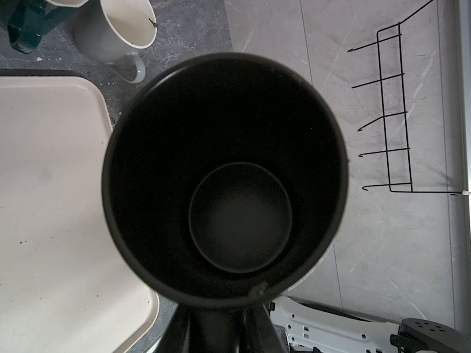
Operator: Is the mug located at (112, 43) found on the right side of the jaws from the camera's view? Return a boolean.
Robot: false
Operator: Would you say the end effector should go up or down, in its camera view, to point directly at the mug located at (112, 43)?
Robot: Up from the camera's view.
